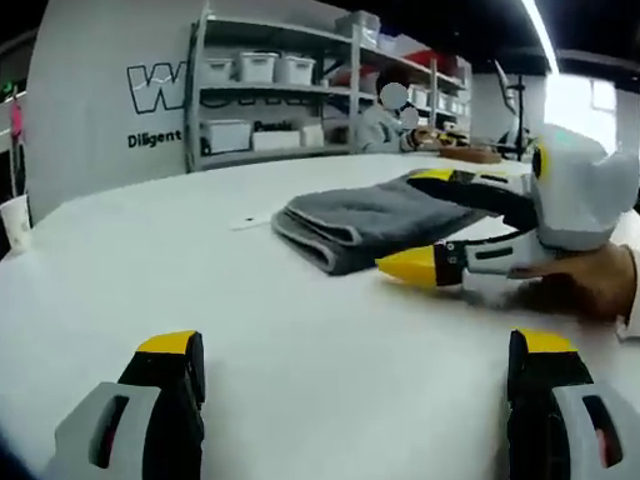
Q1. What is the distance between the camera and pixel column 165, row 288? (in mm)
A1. about 200 mm

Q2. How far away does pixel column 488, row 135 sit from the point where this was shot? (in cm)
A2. about 471.9 cm

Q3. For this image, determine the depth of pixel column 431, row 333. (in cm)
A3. about 15.0 cm

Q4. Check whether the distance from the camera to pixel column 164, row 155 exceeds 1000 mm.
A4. yes

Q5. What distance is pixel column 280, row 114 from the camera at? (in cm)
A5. about 259.7 cm

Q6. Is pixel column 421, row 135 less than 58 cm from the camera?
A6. no

